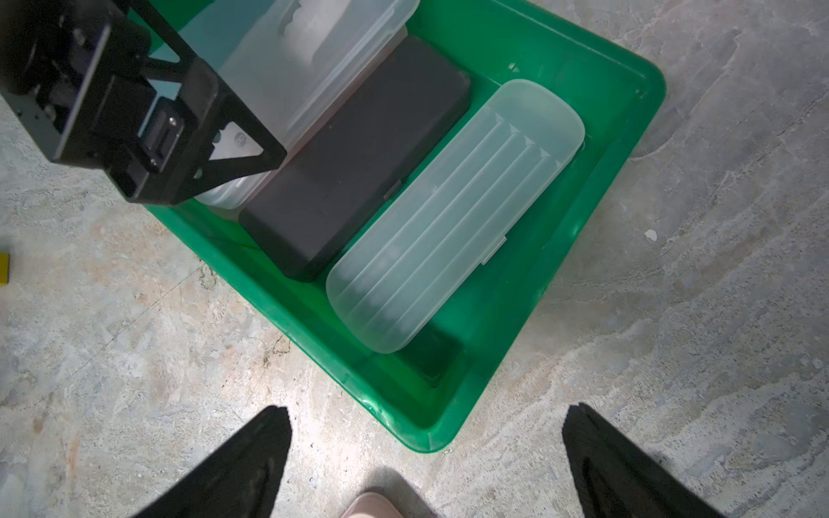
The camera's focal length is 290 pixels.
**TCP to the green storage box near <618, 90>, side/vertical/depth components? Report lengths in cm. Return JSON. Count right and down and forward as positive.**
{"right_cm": 12.5, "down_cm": -9.3, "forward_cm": 14.9}

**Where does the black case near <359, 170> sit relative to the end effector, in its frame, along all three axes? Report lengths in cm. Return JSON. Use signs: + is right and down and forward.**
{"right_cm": -4.8, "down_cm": -4.3, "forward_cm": 16.2}

